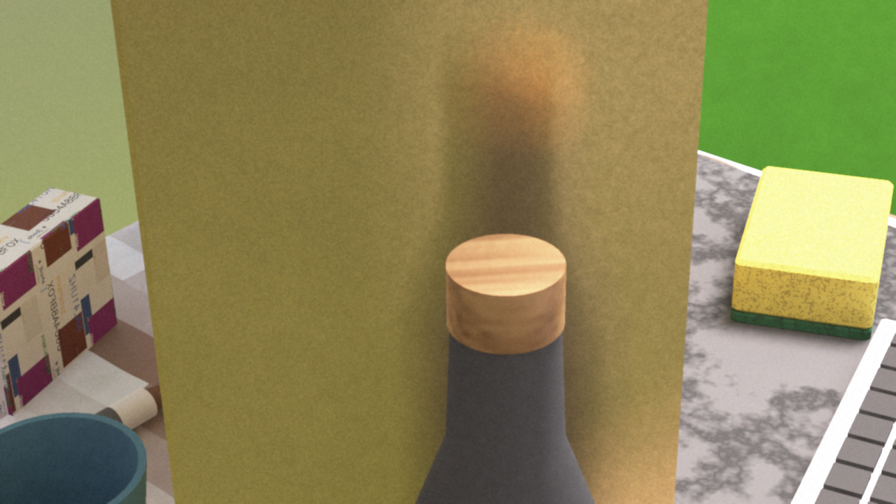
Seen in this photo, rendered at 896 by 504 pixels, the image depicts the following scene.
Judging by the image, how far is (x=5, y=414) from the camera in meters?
0.752

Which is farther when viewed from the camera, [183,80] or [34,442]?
[34,442]

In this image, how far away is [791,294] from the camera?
0.786m

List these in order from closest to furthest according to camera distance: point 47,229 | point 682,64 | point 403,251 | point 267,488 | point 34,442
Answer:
1. point 682,64
2. point 403,251
3. point 267,488
4. point 34,442
5. point 47,229

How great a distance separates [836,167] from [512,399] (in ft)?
2.747

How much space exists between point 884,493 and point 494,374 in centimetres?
30.9

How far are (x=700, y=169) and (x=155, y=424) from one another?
36.3cm

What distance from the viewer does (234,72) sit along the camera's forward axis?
45.1 cm

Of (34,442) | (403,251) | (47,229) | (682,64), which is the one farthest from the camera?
(47,229)

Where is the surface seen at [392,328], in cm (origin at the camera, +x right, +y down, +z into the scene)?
(-1.7, 2.3, 49.1)

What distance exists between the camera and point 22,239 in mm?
745

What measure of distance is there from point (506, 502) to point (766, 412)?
13.37 inches

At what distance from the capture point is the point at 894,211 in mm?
1183

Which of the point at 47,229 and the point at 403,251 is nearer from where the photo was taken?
the point at 403,251

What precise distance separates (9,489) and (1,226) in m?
0.179

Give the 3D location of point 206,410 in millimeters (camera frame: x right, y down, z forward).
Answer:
(-75, 49, 511)

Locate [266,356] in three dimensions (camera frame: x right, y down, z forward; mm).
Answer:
(-55, 32, 499)

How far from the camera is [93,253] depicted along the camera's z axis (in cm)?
78.2

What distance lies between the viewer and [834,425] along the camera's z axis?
0.707 m

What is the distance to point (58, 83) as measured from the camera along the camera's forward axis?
2.563m

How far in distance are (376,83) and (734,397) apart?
13.90 inches

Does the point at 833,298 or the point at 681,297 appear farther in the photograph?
the point at 833,298

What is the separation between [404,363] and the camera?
1.632 ft
